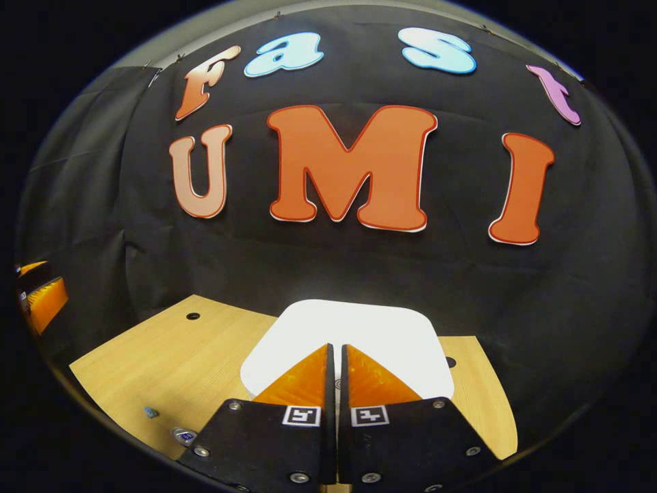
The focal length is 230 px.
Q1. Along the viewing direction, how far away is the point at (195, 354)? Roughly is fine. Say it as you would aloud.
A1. Four hundred twenty-one millimetres.

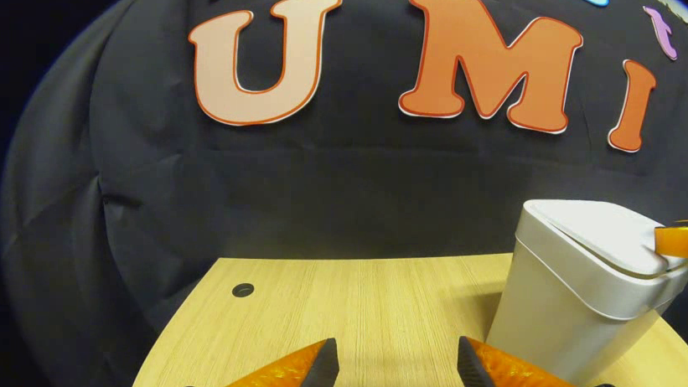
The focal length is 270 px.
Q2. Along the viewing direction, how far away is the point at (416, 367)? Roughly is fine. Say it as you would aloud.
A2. Three hundred twenty-five millimetres.

